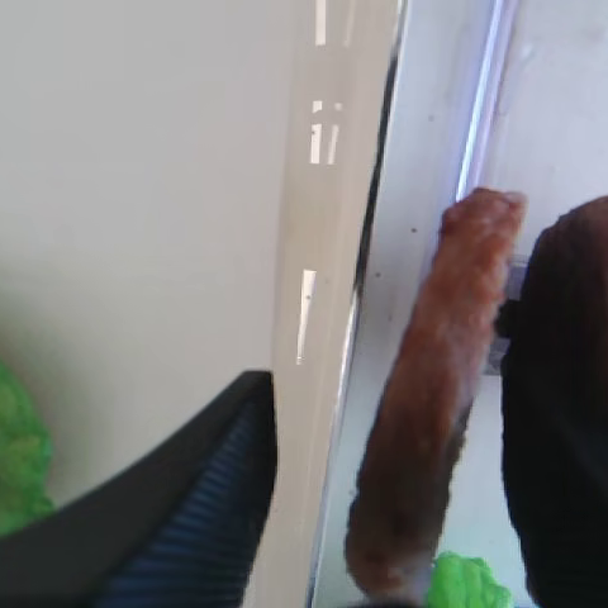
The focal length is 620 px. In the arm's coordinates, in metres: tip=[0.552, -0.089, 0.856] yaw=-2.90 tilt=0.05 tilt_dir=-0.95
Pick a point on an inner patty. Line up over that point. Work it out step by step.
Inner patty: pixel (426, 405)
Spot straight below the gripper: (388, 410)
Gap right in the picture ≈ 0.007 m
Gap up in the picture ≈ 0.014 m
Picture right, in the arm's axes = (cos(yaw), sin(yaw)) = (cos(-2.90), sin(-2.90)) = (-0.971, -0.239)
Picture up, in the arm's axes = (-sin(yaw), cos(yaw)) = (0.239, -0.971)
Move = gap right × picture right + gap up × picture up = 0.007 × (-0.971, -0.239) + 0.014 × (0.239, -0.971) = (-0.003, -0.015) m
Goal = tip + move = (0.552, -0.089) + (-0.003, -0.015) = (0.549, -0.104) m
Distance to move = √((-0.003)² + (-0.015)²) = 0.015 m
Lined up before moving (within 0.02 m)? 0.015 < 0.02, so yes
